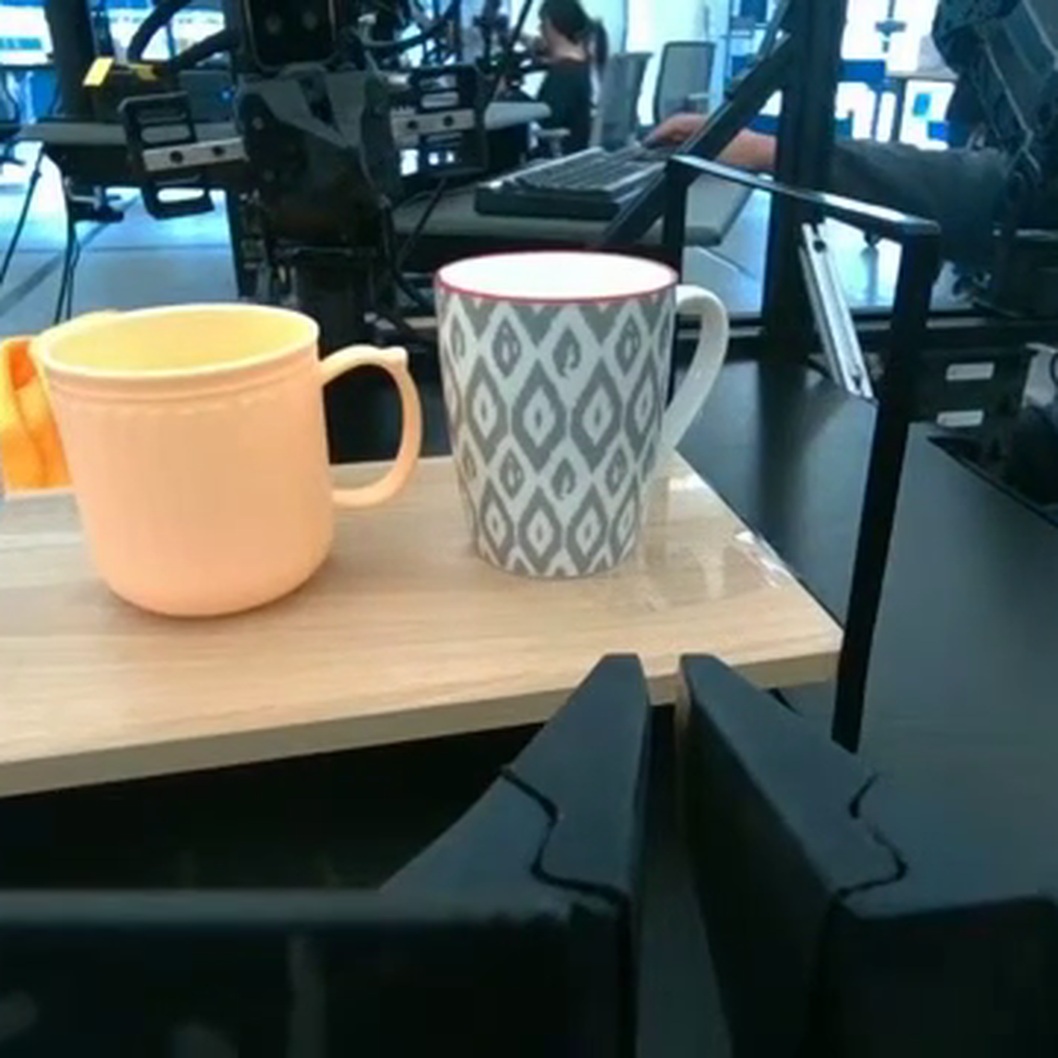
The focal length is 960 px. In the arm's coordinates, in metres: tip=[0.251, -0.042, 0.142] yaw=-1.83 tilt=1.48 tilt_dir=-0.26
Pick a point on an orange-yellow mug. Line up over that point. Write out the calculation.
Orange-yellow mug: pixel (186, 456)
Going straight down, the gripper lands: below the image
Offset right in the image ~ -0.129 m
Offset up in the image ~ 0.181 m
Image right, in the arm's axes = (cos(yaw), sin(yaw)) = (cos(-1.83), sin(-1.83)) = (-0.256, -0.967)
Image up, in the arm's axes = (-sin(yaw), cos(yaw)) = (0.967, -0.256)
Move = offset right * image right + offset up * image up = -0.129 * (-0.256, -0.967) + 0.181 * (0.967, -0.256) = (0.208, 0.078) m
Goal = tip + move = (0.251, -0.042) + (0.208, 0.078) = (0.459, 0.036) m
Distance to move = sqrt(0.208**2 + 0.078**2) = 0.222 m
Lined up before moving (within 0.02 m)? 0.222 >= 0.02, so no
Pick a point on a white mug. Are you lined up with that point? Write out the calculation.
White mug: pixel (553, 409)
Going straight down, the gripper lands: below the image
Offset right in the image ~ -0.018 m
Offset up in the image ~ 0.212 m
Image right, in the arm's axes = (cos(yaw), sin(yaw)) = (cos(-1.83), sin(-1.83)) = (-0.256, -0.967)
Image up, in the arm's axes = (-sin(yaw), cos(yaw)) = (0.967, -0.256)
Move = offset right * image right + offset up * image up = -0.018 * (-0.256, -0.967) + 0.212 * (0.967, -0.256) = (0.210, -0.037) m
Goal = tip + move = (0.251, -0.042) + (0.210, -0.037) = (0.461, -0.079) m
Distance to move = sqrt(0.210**2 + (-0.037)**2) = 0.213 m
Lined up (within 0.02 m)? 0.213 >= 0.02, so no
